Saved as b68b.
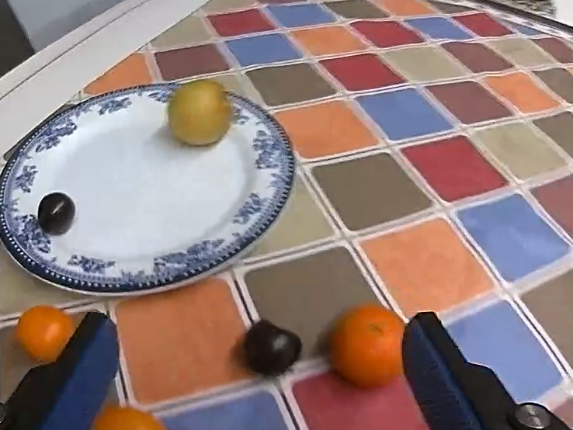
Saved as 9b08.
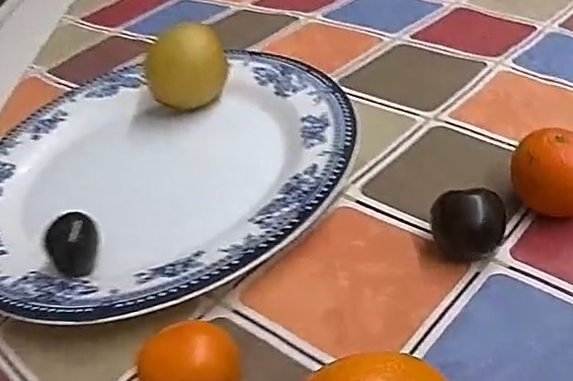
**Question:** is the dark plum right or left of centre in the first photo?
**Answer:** left

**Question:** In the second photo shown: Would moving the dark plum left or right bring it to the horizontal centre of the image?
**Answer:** left

